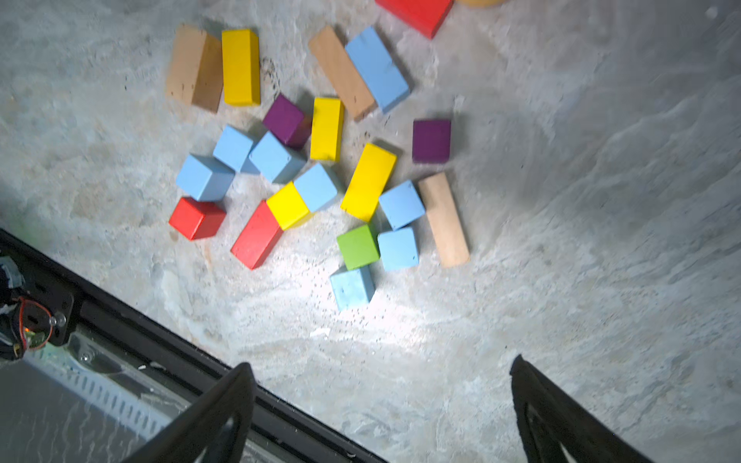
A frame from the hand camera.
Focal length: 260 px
<question>If you stood where the camera is, facing the same way, which way, right or left, would you turn your head to look straight at the light blue cube at pixel [204, 177]? Return JSON.</question>
<answer>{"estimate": "left"}</answer>
<question>Does the light blue cube at pixel [204, 177] appear somewhere other than right of the photo's centre? Return JSON.</question>
<answer>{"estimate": "yes"}</answer>
<question>If this image were a map with north pointing down, which of the light sky-blue matte brick at pixel [376, 68] or the purple cube at pixel [430, 140] would lie further north? Return JSON.</question>
<answer>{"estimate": "the purple cube"}</answer>
<question>Trimming the image from the bottom edge upward, which of the light blue cube at pixel [204, 177] or the light sky-blue matte brick at pixel [376, 68] stays visible longer? Return JSON.</question>
<answer>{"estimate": "the light sky-blue matte brick"}</answer>
